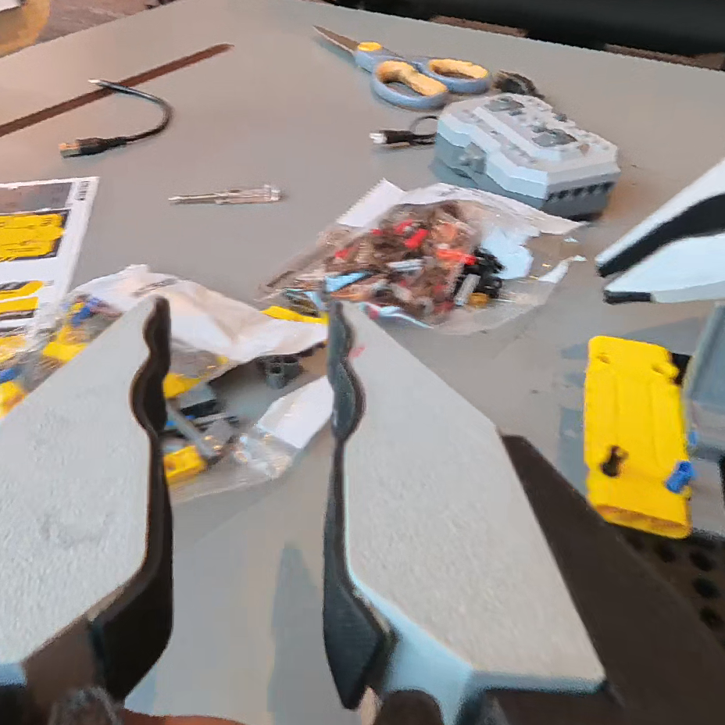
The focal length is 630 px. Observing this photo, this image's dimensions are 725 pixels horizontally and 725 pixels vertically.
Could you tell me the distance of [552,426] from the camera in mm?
247

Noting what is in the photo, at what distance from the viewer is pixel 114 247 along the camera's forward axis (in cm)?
32.0

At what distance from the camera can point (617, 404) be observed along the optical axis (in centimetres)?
21.2

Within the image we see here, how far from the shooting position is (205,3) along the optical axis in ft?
2.242

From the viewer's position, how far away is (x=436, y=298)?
287 mm

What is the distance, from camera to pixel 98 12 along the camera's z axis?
2967 millimetres

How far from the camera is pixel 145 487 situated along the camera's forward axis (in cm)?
8.0
